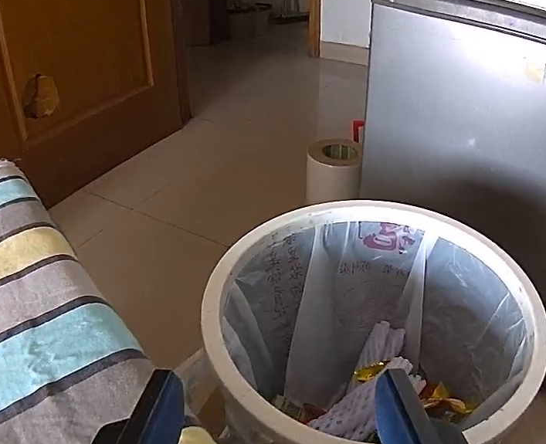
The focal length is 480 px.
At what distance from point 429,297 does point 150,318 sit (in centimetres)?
66.5

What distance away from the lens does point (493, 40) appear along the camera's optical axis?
0.512 metres

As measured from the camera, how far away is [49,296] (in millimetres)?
258

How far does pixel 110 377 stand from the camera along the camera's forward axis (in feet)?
0.695

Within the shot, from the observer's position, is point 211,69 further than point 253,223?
Yes

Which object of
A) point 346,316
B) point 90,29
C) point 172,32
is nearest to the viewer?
point 346,316

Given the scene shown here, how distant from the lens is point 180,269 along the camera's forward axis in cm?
105.6

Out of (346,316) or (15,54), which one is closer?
(346,316)

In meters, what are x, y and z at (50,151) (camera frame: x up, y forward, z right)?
(0.205, 1.223, -0.623)

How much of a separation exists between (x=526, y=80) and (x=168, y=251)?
856 mm

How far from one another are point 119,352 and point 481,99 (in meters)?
0.530

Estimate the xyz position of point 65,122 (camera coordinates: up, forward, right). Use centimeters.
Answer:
(29.0, 123.9, -58.8)

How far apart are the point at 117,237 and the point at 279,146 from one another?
648 millimetres

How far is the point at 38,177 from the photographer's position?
3.967 ft

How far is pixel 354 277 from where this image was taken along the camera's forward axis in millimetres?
425

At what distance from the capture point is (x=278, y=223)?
384 millimetres

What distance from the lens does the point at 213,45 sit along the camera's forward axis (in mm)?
2772
